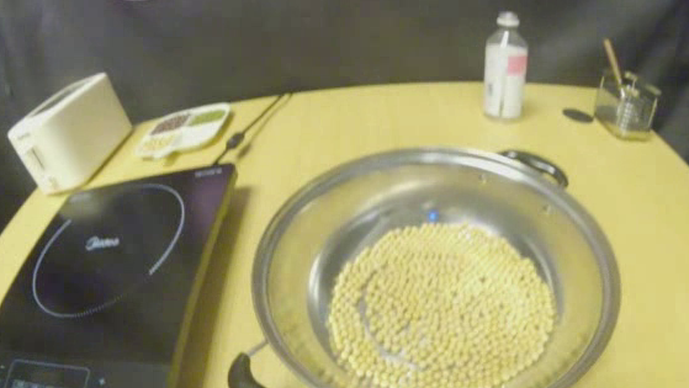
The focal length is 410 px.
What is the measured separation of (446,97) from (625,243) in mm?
406

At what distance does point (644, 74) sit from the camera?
613mm

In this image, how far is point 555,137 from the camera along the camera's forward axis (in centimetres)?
52.3

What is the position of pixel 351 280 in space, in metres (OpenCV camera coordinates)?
(0.007, 0.087, 0.345)

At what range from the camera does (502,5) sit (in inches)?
22.70

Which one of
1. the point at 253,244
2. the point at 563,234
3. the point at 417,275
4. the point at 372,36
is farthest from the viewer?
the point at 372,36

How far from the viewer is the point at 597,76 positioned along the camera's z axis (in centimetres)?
64.4

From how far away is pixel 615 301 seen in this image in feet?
0.703

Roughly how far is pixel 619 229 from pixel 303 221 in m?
0.339

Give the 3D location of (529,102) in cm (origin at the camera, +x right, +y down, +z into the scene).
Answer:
(31.0, -19.3, 61.7)

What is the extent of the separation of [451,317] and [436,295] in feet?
0.090

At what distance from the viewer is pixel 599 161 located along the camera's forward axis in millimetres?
464

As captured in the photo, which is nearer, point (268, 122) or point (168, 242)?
point (168, 242)

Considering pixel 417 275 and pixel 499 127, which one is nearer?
pixel 417 275

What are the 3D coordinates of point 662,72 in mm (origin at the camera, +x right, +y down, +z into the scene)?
(646, -345, 593)

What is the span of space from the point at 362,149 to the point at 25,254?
546 millimetres

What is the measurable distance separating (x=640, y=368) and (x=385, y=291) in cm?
24.2

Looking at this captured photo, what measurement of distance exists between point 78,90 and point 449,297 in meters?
0.691

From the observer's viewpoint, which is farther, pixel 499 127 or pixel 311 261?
pixel 499 127

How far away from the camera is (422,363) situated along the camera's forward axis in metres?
0.267

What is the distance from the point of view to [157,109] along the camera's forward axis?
2.394ft

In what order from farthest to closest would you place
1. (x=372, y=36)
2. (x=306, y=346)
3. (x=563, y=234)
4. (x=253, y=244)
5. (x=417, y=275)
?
(x=372, y=36), (x=253, y=244), (x=417, y=275), (x=563, y=234), (x=306, y=346)

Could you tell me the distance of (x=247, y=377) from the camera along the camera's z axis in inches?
8.02
